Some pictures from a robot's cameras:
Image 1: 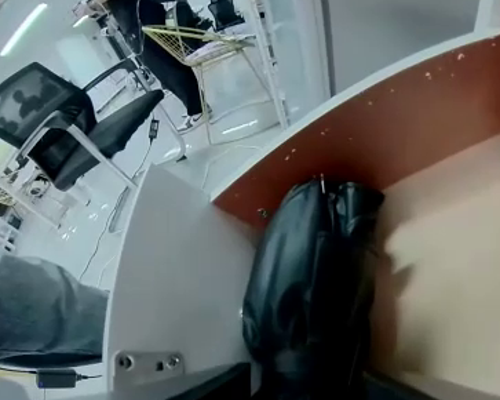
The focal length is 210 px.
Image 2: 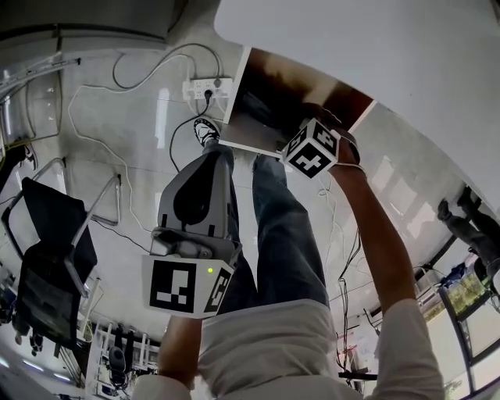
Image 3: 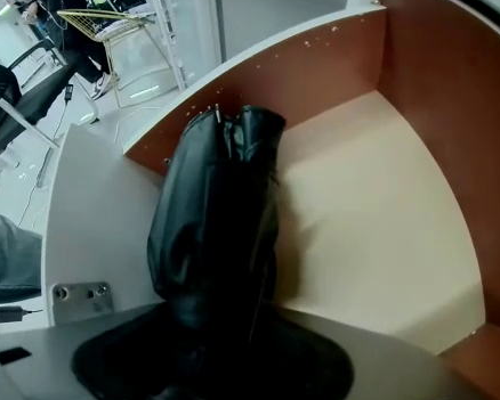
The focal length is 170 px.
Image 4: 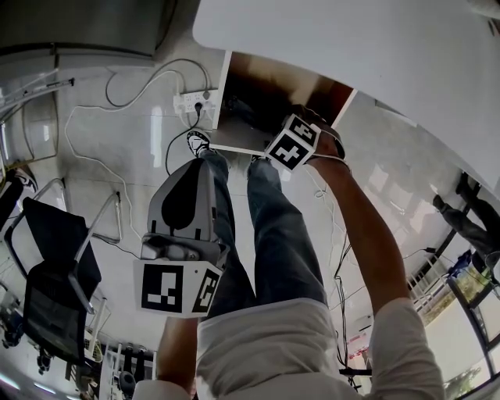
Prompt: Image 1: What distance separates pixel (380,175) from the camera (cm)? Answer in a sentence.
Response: Pixel (380,175) is at a depth of 15.3 cm.

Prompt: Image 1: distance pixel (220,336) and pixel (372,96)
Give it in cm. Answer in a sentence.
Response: The straight-line distance between pixel (220,336) and pixel (372,96) is 17.5 cm.

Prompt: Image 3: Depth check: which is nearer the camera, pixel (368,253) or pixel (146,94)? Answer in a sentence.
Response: Of pixel (368,253) and pixel (146,94), the lower depth value goes to pixel (368,253).

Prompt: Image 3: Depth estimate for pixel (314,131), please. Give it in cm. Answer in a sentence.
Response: From where the picture was taken, pixel (314,131) is about 17.3 cm away.

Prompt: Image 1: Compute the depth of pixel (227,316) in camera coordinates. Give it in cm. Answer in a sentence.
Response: Pixel (227,316) appears at a camera distance of 12.4 cm.

